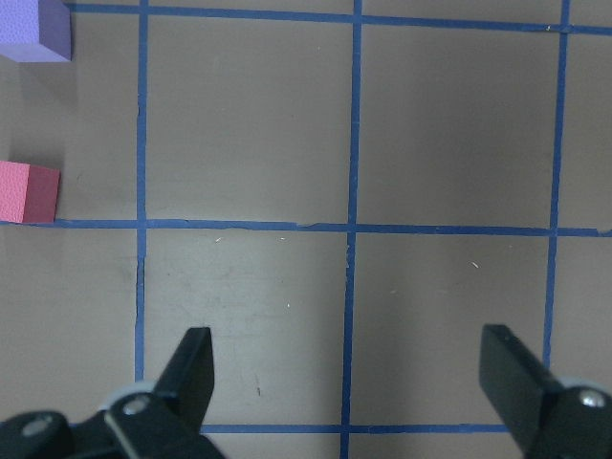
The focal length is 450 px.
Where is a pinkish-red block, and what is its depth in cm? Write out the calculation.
Location: (29, 186)
Endpoints: (24, 222), (30, 164)
Size in pixels = √((30 - 24)² + (222 - 164)²) = 58 px
Real size ≈ 5.8 cm
Depth = focal length × real size / size in pixels = 450 × 5.8 / 58 = 45.0 cm
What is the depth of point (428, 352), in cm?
52.9
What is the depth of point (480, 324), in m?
0.531
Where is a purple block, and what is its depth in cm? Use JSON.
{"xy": [34, 26], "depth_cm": 43.6}
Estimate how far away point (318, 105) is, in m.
0.510
